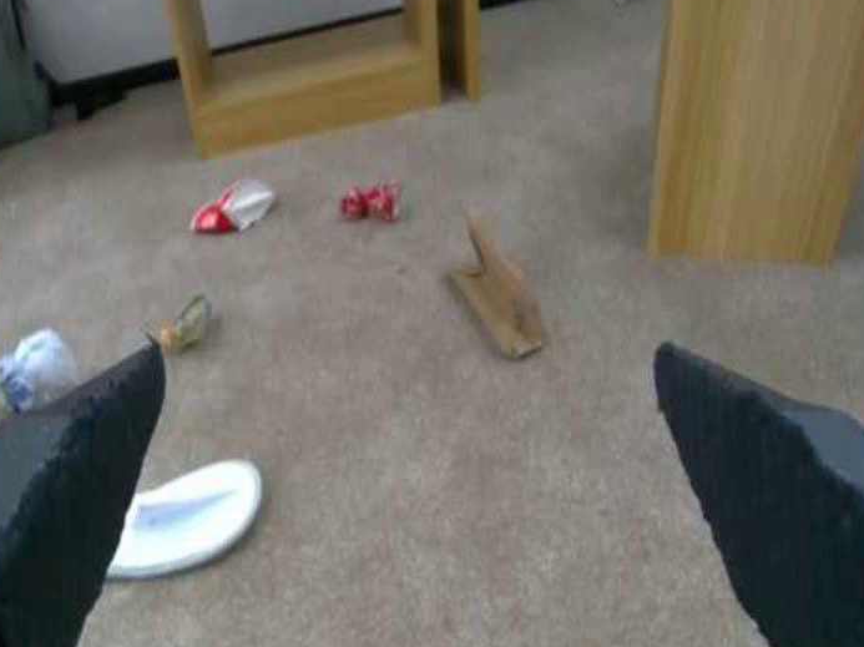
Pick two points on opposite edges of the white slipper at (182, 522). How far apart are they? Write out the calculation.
True size ≈ 9.3 cm
Opposite edges: (167, 484), (199, 564)
Apparent size = √((199 - 167)² + (564 - 484)²) = 86 px
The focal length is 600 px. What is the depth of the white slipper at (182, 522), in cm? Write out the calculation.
Distance from the camera = focal length × true size / apparent size = 600 × 9.3 / 86 = 64.9 cm
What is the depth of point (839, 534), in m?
0.081
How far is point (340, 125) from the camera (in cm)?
142.0
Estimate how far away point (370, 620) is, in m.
0.573
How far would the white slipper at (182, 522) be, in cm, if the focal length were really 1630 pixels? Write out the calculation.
Distance from the camera = focal length × true size / apparent size = 1630 × 9.3 / 86 = 176.3 cm
